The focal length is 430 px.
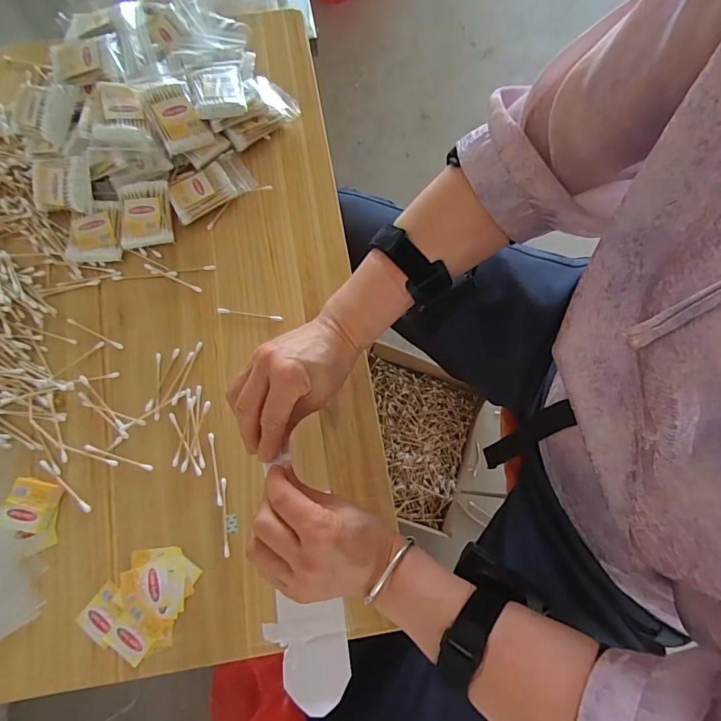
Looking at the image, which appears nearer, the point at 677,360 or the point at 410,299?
the point at 677,360

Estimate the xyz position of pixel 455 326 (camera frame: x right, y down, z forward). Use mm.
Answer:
(99, -36, 450)

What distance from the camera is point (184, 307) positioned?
0.47 m

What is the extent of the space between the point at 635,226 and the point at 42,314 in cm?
54.8

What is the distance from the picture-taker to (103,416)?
17.36 inches

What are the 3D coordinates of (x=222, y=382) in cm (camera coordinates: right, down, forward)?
(-14.5, 2.3, 45.1)

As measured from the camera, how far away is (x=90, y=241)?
0.47m

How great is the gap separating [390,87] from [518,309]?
994 mm

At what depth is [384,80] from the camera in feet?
3.80

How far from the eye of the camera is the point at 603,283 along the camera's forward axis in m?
0.27

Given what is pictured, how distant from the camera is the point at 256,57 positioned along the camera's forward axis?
57.0cm

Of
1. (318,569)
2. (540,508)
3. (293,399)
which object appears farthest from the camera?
(540,508)

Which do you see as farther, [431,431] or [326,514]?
[431,431]

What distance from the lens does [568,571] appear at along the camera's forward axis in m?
0.41

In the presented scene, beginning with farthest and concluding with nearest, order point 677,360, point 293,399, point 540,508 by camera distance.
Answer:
point 540,508 → point 293,399 → point 677,360

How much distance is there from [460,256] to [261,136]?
0.33m

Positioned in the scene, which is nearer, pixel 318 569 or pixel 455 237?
pixel 318 569

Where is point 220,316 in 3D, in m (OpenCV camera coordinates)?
(-0.154, -0.049, 0.473)

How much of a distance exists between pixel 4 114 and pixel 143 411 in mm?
412

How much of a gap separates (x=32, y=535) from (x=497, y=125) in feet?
1.77

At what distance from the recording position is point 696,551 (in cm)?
21.0

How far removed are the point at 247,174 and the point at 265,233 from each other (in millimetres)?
77

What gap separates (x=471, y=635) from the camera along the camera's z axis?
28.6cm
